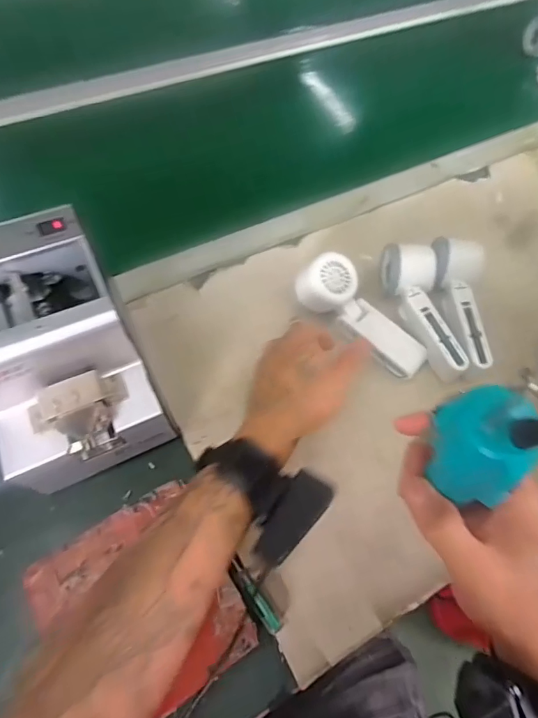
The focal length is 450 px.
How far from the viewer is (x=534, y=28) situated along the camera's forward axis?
0.724m

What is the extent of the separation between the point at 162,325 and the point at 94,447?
156 mm

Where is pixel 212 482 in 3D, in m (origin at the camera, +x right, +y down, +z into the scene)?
(-0.036, 0.084, 0.315)

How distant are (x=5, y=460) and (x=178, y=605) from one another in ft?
0.600

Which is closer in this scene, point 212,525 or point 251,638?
point 212,525

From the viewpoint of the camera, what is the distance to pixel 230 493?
12.44 inches

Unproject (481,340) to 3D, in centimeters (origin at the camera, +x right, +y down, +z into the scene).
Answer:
(22.3, -1.9, 45.1)

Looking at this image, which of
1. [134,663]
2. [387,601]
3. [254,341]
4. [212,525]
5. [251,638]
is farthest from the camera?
[254,341]

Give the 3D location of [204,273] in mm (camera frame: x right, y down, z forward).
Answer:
(-70, -97, 527)

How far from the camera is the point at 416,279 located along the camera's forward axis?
48.5 cm

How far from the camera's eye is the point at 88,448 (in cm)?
38.1

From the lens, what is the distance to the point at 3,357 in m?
0.357

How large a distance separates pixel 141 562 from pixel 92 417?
0.127 metres

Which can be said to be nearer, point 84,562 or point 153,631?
point 153,631

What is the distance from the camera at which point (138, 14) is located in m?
1.362

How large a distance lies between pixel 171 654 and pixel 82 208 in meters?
0.806

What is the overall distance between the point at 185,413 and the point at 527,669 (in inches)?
13.41

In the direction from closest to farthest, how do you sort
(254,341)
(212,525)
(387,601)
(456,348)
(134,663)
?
1. (134,663)
2. (212,525)
3. (387,601)
4. (456,348)
5. (254,341)

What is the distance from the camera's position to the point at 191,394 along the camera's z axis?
0.472 meters

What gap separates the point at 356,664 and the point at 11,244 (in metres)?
0.545

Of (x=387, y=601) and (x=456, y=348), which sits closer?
(x=387, y=601)

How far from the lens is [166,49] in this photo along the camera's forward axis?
4.699 feet

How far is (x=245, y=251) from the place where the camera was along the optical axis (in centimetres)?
53.9
